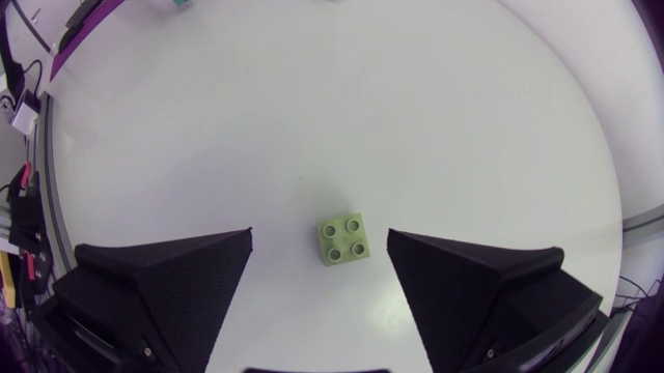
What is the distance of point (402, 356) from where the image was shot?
14.3 centimetres

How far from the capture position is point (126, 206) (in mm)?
176

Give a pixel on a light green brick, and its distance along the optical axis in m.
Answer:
(346,240), 0.155 m

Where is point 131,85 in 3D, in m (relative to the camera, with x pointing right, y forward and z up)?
(-0.257, 0.222, 0.120)

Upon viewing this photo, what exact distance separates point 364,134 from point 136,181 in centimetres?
22.9

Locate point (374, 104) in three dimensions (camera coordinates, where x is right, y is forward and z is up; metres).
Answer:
(0.048, 0.210, 0.066)

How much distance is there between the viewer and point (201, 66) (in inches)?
8.86

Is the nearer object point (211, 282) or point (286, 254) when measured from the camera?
point (211, 282)

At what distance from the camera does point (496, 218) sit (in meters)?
0.178

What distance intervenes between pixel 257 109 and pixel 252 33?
0.118 meters

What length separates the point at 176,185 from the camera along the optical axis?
0.184 meters

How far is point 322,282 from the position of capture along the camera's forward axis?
6.44 inches

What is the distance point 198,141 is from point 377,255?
0.184 metres

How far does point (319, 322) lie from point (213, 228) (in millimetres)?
112

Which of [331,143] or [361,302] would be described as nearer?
[361,302]

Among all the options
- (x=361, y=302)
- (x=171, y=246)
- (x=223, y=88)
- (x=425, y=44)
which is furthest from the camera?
(x=425, y=44)

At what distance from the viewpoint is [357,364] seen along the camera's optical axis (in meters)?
0.142

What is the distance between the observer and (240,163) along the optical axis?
0.625 feet
